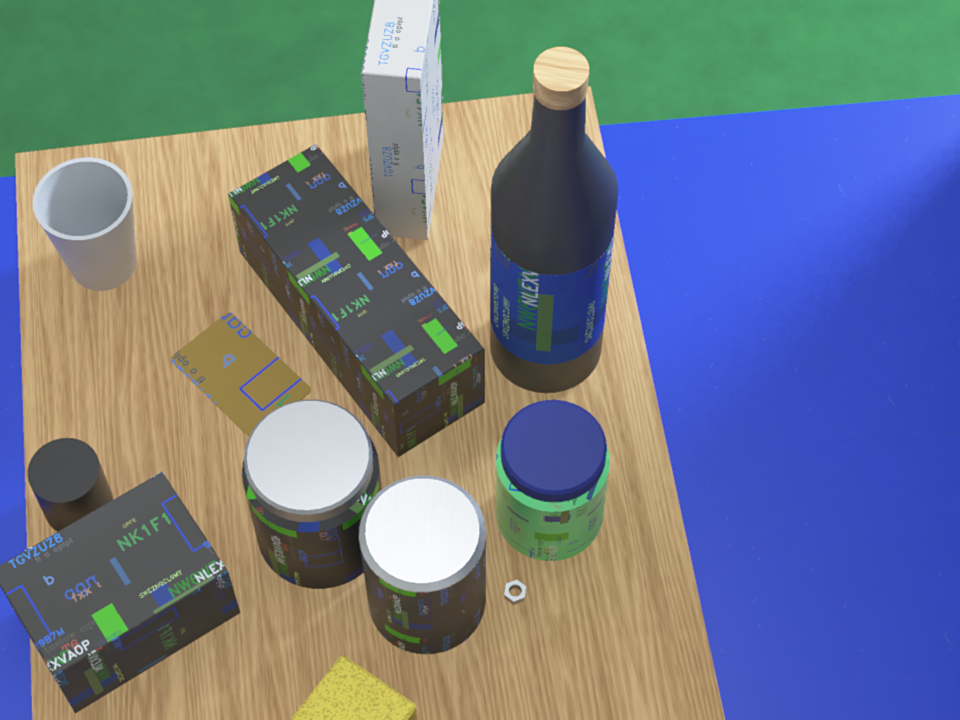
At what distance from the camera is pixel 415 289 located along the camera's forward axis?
123.8cm

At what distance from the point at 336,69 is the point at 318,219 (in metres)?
0.968

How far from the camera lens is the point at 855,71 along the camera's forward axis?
86.50 inches

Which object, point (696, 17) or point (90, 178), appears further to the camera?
point (696, 17)

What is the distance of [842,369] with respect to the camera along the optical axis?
1.294 metres

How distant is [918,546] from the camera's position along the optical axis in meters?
1.231

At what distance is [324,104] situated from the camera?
7.139 ft

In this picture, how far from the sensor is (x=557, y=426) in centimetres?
115.9

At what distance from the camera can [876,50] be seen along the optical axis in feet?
7.257

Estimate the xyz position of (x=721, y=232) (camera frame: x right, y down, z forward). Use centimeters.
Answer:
(16.9, -8.9, 134.8)

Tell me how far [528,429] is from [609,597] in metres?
0.132

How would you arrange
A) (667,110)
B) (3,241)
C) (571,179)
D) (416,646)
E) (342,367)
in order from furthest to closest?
(667,110), (3,241), (342,367), (416,646), (571,179)

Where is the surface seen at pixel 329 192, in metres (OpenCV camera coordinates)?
(-0.100, -0.111, 1.275)

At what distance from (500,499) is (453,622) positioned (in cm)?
8.4

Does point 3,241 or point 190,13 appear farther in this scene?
point 190,13

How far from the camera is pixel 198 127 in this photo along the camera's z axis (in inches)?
85.06

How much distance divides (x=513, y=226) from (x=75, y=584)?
0.337m
